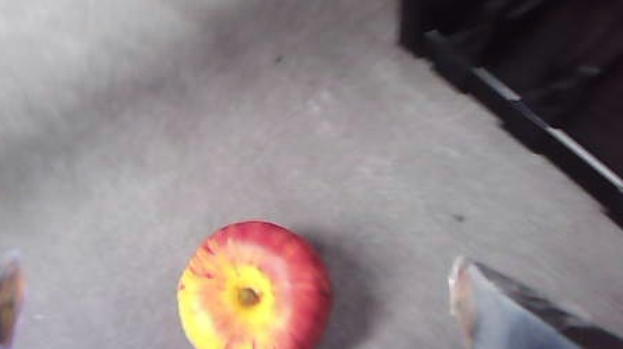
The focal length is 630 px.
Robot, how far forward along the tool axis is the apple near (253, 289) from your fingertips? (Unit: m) 0.118 meters
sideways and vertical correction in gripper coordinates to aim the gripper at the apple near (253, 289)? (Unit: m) right 0.006 meters, then down 0.081 meters
